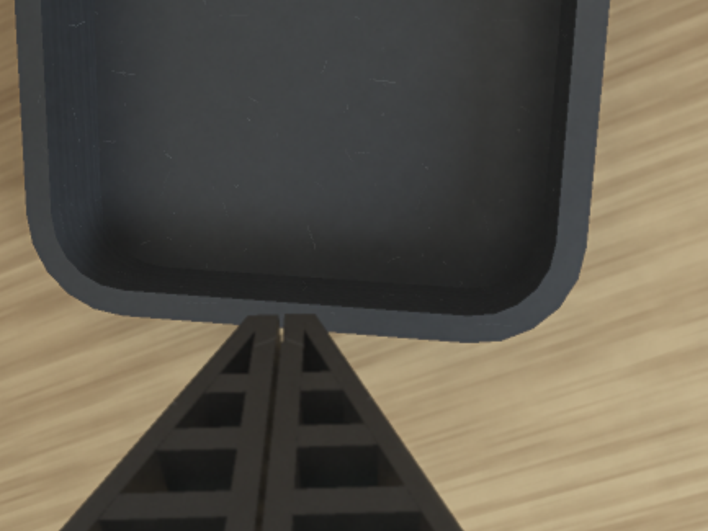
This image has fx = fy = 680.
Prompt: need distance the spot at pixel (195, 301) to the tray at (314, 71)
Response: The estimated distance from the tray at (314, 71) to the spot at pixel (195, 301) is 6.5 cm.

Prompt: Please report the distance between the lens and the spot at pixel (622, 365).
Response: The range from the camera to the spot at pixel (622, 365) is 18.0 cm.

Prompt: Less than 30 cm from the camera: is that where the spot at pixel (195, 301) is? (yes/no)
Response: Yes.

